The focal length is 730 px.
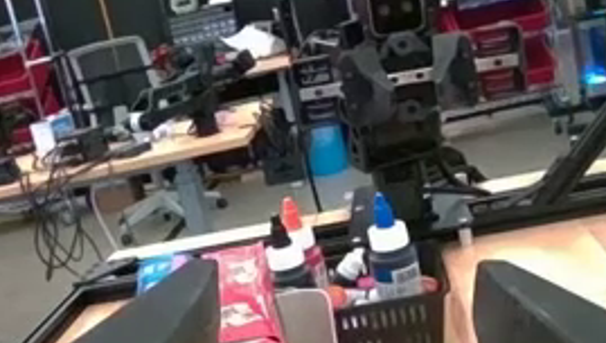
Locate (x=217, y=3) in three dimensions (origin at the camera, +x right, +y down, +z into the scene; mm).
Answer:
(-530, -1036, 4490)

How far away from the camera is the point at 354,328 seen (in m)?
0.526

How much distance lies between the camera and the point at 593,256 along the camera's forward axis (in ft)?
2.087

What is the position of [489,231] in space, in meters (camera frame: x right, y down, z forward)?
(0.188, 0.060, 0.741)

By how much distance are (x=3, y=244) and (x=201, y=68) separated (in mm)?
2592

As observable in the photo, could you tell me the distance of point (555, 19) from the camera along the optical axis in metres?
4.152

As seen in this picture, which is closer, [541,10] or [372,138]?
[372,138]

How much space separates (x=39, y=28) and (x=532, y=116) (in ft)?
10.364

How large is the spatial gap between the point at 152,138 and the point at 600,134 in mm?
1684

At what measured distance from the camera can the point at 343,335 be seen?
529mm

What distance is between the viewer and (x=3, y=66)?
4.698 metres

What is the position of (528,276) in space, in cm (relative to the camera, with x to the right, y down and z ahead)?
(3.0, 1.4, 9.7)

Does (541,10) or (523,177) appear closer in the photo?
(523,177)

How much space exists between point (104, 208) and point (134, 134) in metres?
1.883

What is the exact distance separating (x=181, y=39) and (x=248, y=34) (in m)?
0.579

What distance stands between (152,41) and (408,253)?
4318 mm

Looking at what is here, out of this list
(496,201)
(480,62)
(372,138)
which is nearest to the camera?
(480,62)

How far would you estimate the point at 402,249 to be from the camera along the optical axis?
1.722 feet

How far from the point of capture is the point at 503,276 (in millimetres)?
97

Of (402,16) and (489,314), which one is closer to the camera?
(489,314)

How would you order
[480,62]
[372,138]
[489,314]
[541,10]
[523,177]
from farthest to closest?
[541,10]
[523,177]
[372,138]
[480,62]
[489,314]

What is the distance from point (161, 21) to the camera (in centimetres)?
460.6

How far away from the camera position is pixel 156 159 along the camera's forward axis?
207.4 cm
